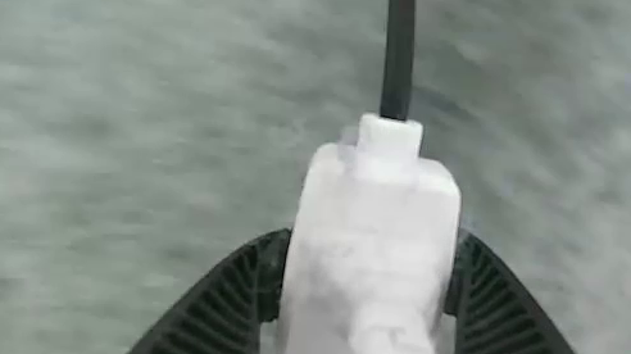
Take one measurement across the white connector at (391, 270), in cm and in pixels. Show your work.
Actual size ≈ 3.2 cm
Endpoints: (288, 256), (448, 279)
Apparent size = √((448 - 288)² + (279 - 256)²) = 162 px
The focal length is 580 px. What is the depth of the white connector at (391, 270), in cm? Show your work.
Distance from the camera = focal length · actual size / apparent size = 580 · 3.2 / 162 = 11.5 cm
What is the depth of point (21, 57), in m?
0.175
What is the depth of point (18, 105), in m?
0.176
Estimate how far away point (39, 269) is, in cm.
18.0
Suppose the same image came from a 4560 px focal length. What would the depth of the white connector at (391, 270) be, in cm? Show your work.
Distance from the camera = focal length · actual size / apparent size = 4560 · 3.2 / 162 = 90.1 cm
